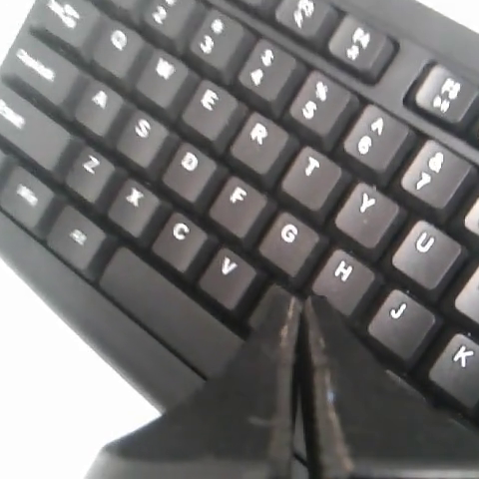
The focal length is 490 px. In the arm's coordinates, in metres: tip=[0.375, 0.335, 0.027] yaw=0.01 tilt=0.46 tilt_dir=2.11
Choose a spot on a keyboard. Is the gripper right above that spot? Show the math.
Keyboard: at (188, 159)
Where the gripper would land: (316, 341)
Gap right in the picture ≈ -0.041 m
Gap up in the picture ≈ 0.052 m
Picture right, in the arm's axes = (cos(yaw), sin(yaw)) = (cos(0.01), sin(0.01)) = (1.000, 0.010)
Picture up, in the arm's axes = (-sin(yaw), cos(yaw)) = (-0.010, 1.000)
Move = gap right × picture right + gap up × picture up = -0.041 × (1.000, 0.010) + 0.052 × (-0.010, 1.000) = (-0.042, 0.052) m
New position = tip + move = (0.375, 0.335) + (-0.042, 0.052) = (0.333, 0.387) m
Length of the move = √((-0.042)² + 0.052²) = 0.067 m
Lined up (within 0.02 m)? 0.067 ≥ 0.02, so no
